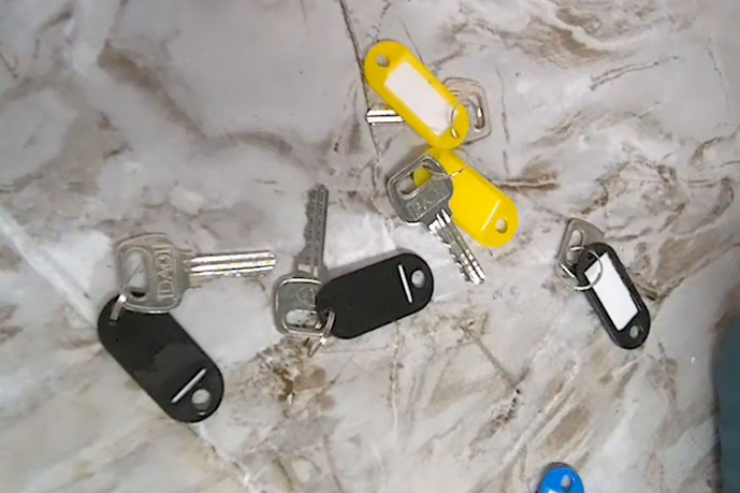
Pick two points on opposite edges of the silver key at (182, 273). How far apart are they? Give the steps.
True span ≈ 4.7 cm
Opposite edges: (117, 273), (261, 273)
Apparent span = 261 - 117 = 144 px
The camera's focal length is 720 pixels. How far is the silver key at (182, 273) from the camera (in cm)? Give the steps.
Depth = focal length * true span / apparent span = 720 * 4.7 / 144 = 23.5 cm
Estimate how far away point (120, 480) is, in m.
0.236
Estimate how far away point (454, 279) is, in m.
0.288
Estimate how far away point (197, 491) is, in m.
0.244
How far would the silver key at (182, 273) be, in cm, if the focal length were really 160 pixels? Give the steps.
Depth = focal length * true span / apparent span = 160 * 4.7 / 144 = 5.2 cm
